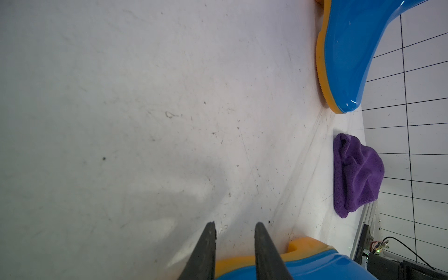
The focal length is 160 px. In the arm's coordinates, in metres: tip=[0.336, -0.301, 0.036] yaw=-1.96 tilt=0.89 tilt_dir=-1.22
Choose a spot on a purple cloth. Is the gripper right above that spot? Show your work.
Purple cloth: pixel (358, 162)
Going straight down, the gripper lands at: (212, 220)
Offset right in the image ≈ 0.276 m
Offset up in the image ≈ 0.027 m
Image right, in the arm's axes = (cos(yaw), sin(yaw)) = (cos(-1.96), sin(-1.96)) = (-0.379, -0.925)
Image up, in the arm's axes = (-sin(yaw), cos(yaw)) = (0.925, -0.379)
Move = offset right · image right + offset up · image up = 0.276 · (-0.379, -0.925) + 0.027 · (0.925, -0.379) = (-0.080, -0.266) m
Goal = tip + move = (0.336, -0.301) + (-0.080, -0.266) = (0.256, -0.567) m
Distance to move = √((-0.080)² + (-0.266)²) = 0.278 m
Lined up (within 0.02 m)? 0.278 ≥ 0.02, so no
